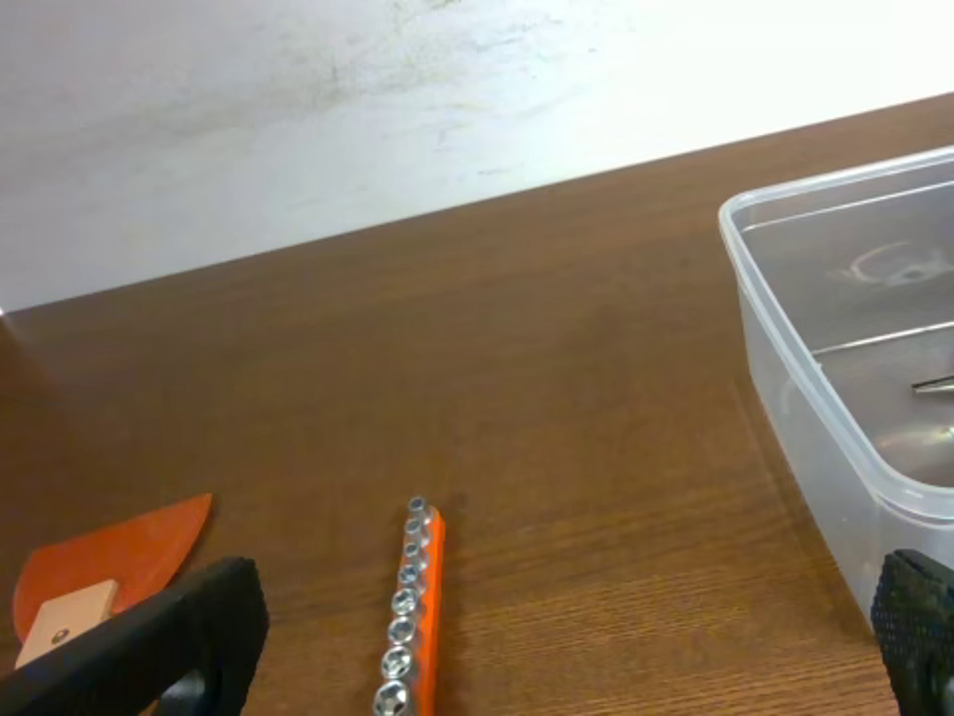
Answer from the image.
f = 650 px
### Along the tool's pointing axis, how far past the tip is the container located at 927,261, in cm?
23.7 centimetres

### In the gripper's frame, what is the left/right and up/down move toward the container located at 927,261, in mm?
175 millimetres right, then 24 millimetres down

